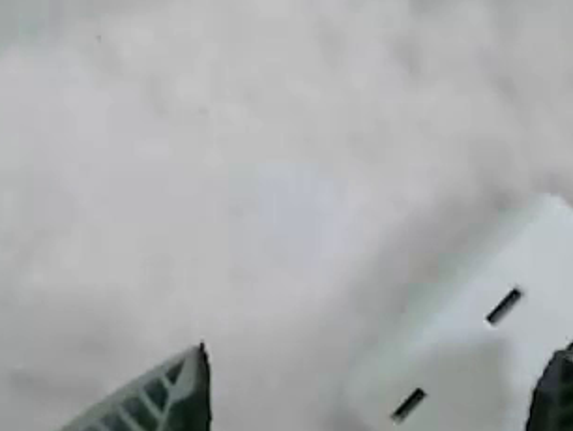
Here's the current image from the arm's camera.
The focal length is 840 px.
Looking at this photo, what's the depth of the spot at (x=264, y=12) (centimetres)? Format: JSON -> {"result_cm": 15.9}
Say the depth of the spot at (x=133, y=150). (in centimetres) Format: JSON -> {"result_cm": 16.4}
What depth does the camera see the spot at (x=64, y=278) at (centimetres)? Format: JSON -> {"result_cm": 16.7}
